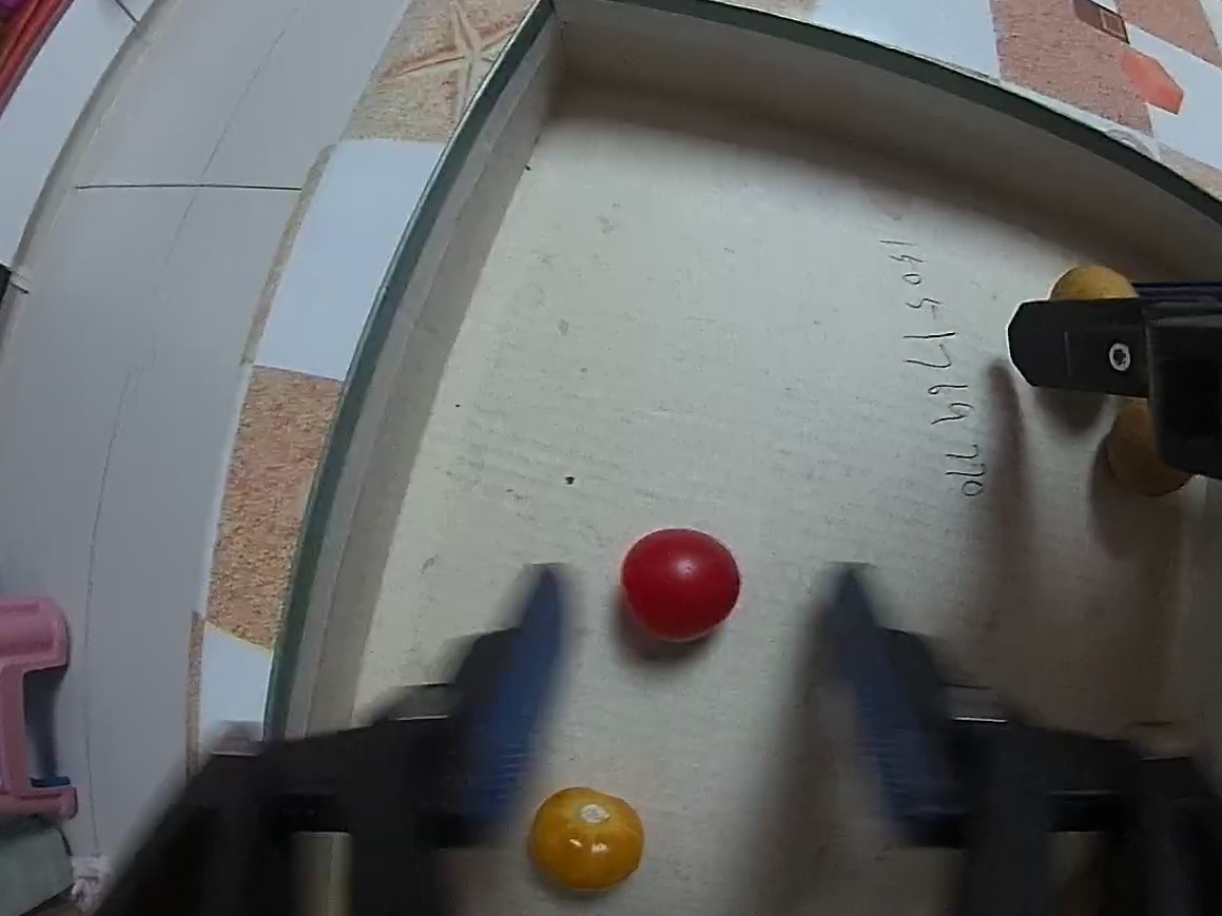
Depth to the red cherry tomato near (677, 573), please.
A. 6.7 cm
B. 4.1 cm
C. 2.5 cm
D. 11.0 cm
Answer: D
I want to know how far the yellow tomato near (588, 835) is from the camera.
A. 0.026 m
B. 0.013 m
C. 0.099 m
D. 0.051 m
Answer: C
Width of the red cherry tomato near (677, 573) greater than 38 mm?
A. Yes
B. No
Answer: B
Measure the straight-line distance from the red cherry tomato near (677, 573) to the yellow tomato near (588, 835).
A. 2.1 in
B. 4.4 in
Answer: A
